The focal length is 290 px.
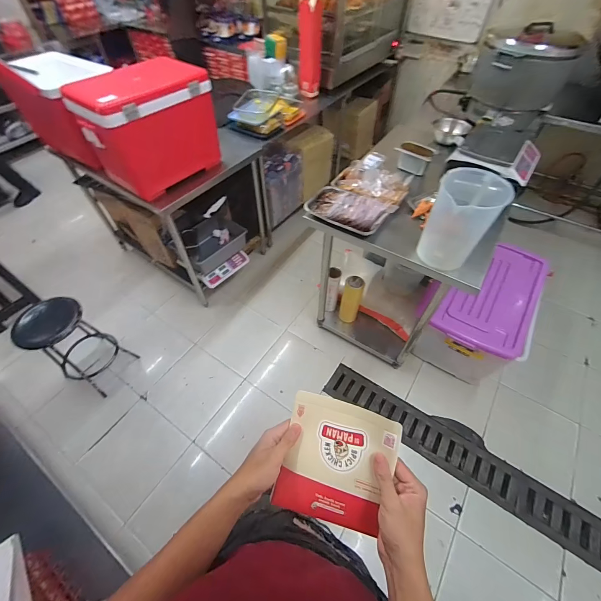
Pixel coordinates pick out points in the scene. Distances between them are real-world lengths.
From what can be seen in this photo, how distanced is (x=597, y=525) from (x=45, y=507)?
2215 millimetres

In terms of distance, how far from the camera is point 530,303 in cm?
139.5

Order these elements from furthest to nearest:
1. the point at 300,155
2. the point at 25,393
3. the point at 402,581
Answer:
the point at 300,155
the point at 25,393
the point at 402,581

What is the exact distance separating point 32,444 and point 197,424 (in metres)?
0.755

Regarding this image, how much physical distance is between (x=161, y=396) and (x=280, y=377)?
658mm

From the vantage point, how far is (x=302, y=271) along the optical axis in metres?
2.236

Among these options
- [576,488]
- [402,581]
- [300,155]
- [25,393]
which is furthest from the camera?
[300,155]

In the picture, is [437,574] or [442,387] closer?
[437,574]

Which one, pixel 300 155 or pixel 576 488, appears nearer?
pixel 576 488

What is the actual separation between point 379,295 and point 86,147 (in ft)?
5.504

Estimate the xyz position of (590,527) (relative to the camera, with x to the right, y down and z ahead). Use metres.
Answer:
(1.255, 0.984, 1.264)

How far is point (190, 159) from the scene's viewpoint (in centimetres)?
135.2

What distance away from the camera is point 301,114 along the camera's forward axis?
1876 mm

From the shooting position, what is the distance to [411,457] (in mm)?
1366

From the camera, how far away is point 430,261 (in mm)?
1046

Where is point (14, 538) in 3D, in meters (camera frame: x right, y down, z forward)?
(-0.600, 0.498, 0.607)

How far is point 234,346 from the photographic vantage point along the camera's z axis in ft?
5.780

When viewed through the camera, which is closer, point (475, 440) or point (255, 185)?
point (475, 440)

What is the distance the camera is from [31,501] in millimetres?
1004

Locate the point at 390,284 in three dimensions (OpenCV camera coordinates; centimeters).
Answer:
(52.0, -9.1, 170.3)

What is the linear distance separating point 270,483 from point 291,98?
2.179 m

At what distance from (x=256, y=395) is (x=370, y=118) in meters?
2.333

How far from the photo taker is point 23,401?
60.53 inches
